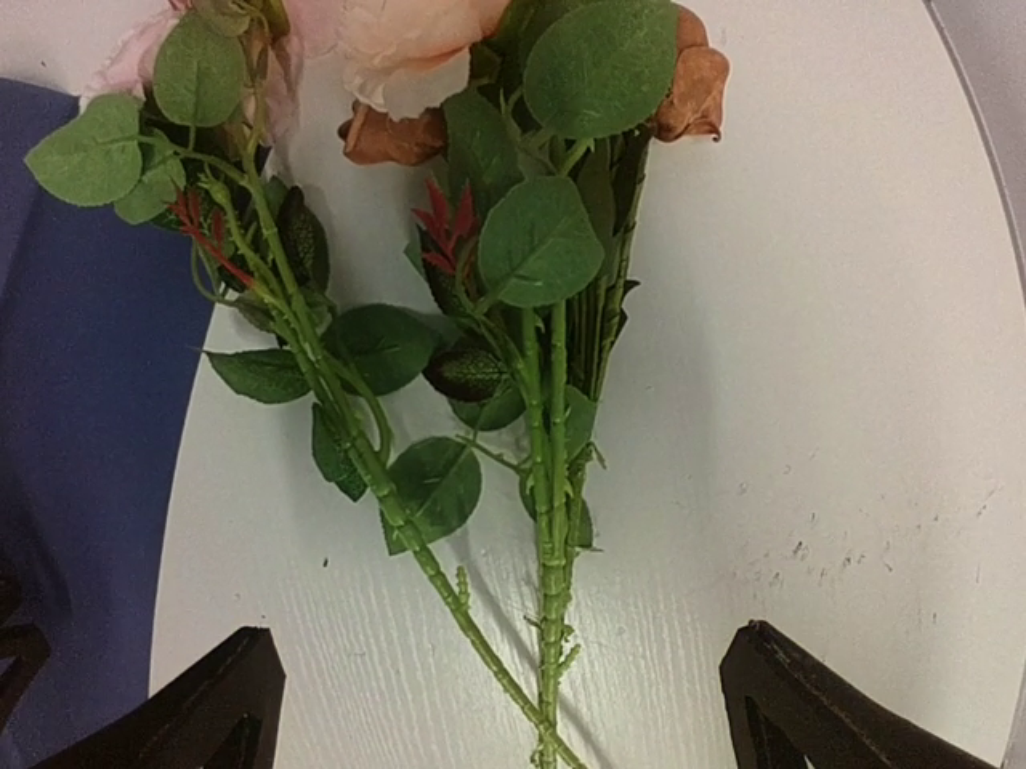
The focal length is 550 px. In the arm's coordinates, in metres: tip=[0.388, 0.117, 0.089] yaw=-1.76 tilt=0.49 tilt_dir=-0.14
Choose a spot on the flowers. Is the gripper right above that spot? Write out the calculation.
Flowers: pixel (537, 273)
Going straight down, the gripper lands at: (515, 540)
Offset right in the picture ≈ 0.007 m
Offset up in the picture ≈ 0.082 m
Picture right, in the arm's axes = (cos(yaw), sin(yaw)) = (cos(-1.76), sin(-1.76)) = (-0.188, -0.982)
Picture up, in the arm's axes = (-sin(yaw), cos(yaw)) = (0.982, -0.188)
Move = offset right · picture right + offset up · picture up = 0.007 · (-0.188, -0.982) + 0.082 · (0.982, -0.188) = (0.079, -0.022) m
Goal = tip + move = (0.388, 0.117) + (0.079, -0.022) = (0.467, 0.095) m
Length of the move = √(0.079² + (-0.022)²) = 0.082 m
Lined up (within 0.02 m)? 0.082 ≥ 0.02, so no
